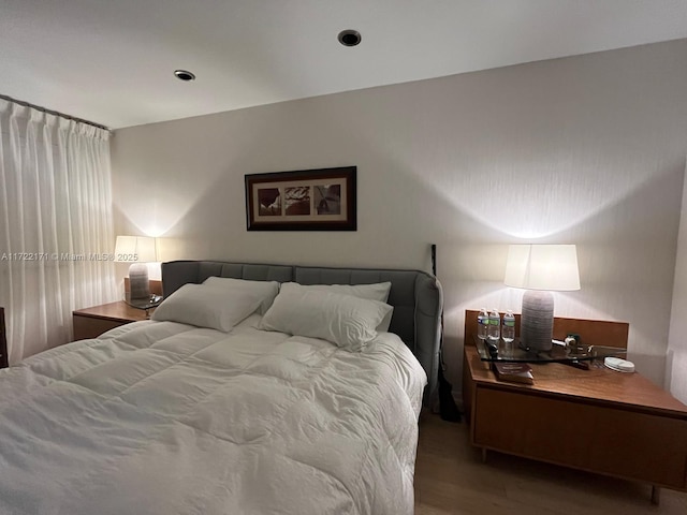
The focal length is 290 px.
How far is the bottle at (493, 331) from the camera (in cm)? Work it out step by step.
Endpoints: (495, 309), (493, 349)
Real span ≈ 25.5 cm
Span in the image = √((495 − 493)² + (349 − 309)²) = 40 px
Depth = focal length × real span / span in the image = 290 × 25.5 / 40 = 184.9 cm
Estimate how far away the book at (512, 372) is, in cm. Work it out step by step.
Endpoints: (492, 369), (532, 375)
Real span ≈ 21.6 cm
Span in the image = √((532 − 492)² + (375 − 369)²) = 40 px
Depth = focal length × real span / span in the image = 290 × 21.6 / 40 = 156.6 cm
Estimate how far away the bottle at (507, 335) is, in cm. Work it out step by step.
Endpoints: (508, 310), (508, 354)
Real span ≈ 27.9 cm
Span in the image = 354 − 310 = 44 px
Depth = focal length × real span / span in the image = 290 × 27.9 / 44 = 183.9 cm
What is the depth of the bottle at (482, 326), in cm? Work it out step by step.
Endpoints: (483, 308), (483, 340)
Real span ≈ 20.6 cm
Span in the image = 340 − 308 = 32 px
Depth = focal length × real span / span in the image = 290 × 20.6 / 32 = 186.7 cm
